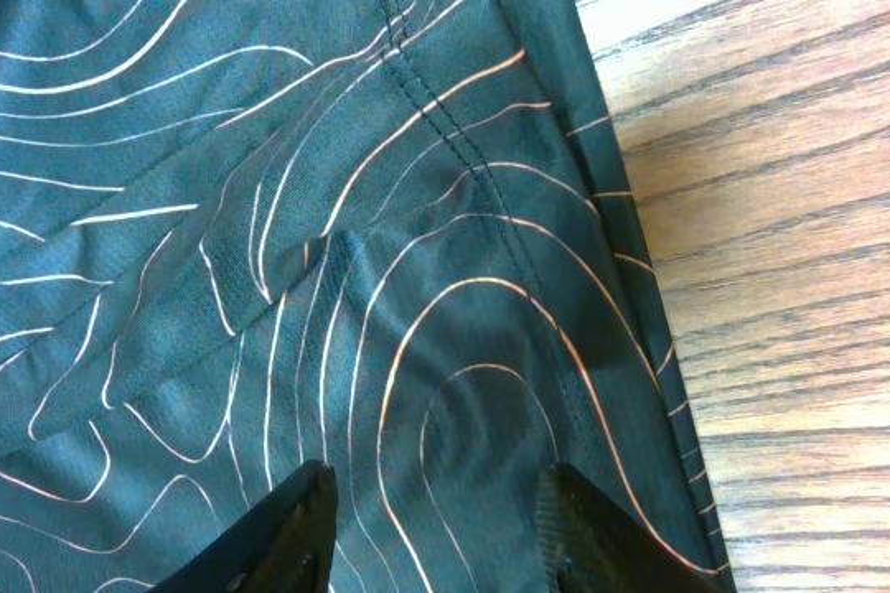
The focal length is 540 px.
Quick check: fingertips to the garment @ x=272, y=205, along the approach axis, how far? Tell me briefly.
About 0.049 m, forward only.
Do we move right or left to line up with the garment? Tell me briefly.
Left for the garment.
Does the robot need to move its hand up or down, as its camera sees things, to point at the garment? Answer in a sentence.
Head up to aim at the garment.
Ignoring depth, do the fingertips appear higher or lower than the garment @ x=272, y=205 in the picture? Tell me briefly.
The fingertips are lower in the picture.
